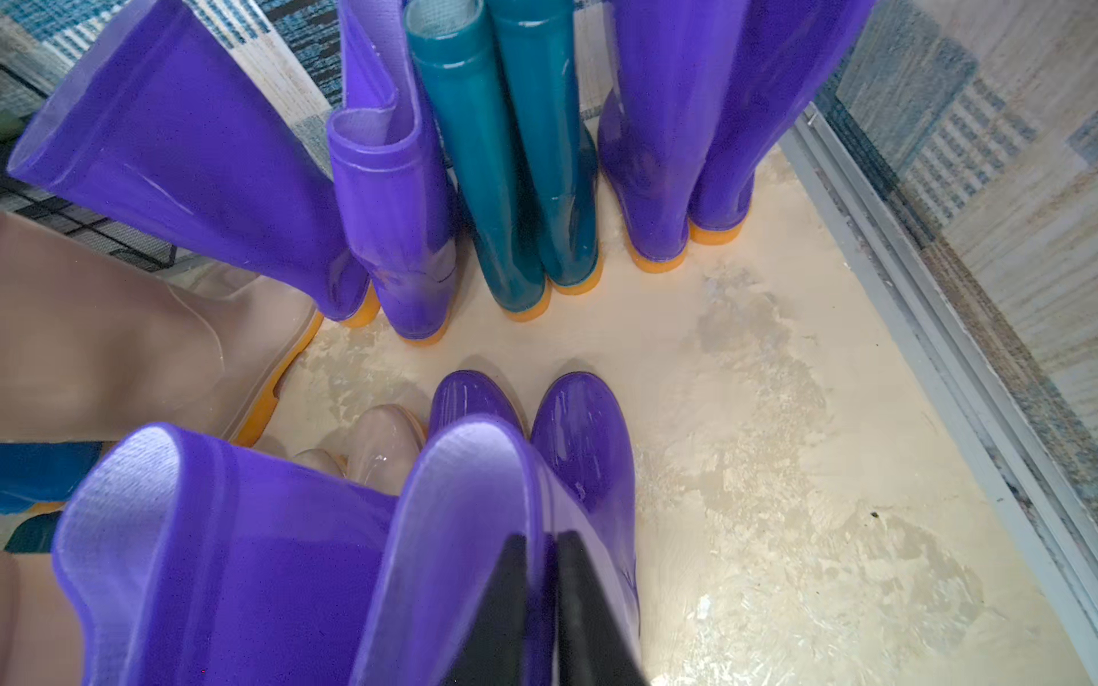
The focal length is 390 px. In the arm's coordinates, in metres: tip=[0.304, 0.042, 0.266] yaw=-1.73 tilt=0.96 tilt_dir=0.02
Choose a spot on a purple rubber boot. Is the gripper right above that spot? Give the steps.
Purple rubber boot: pixel (584, 439)
Where the gripper would land: (545, 559)
Offset right in the image ≈ -0.018 m (measured in the arm's xy plane; from this camera angle, the point appears right of the landing spot)
Offset up in the image ≈ 0.079 m
Image right, in the arm's axes = (cos(yaw), sin(yaw)) = (cos(-1.73), sin(-1.73)) = (-0.159, -0.987)
Image up, in the arm's axes = (-sin(yaw), cos(yaw)) = (0.987, -0.159)
Move = offset right * image right + offset up * image up = -0.018 * (-0.159, -0.987) + 0.079 * (0.987, -0.159) = (0.081, 0.005) m
Goal = tip + move = (0.304, 0.042) + (0.081, 0.005) = (0.385, 0.047) m
Length of the move = sqrt(0.081^2 + 0.005^2) = 0.081 m
Lined up (within 0.02 m)? 0.081 >= 0.02, so no
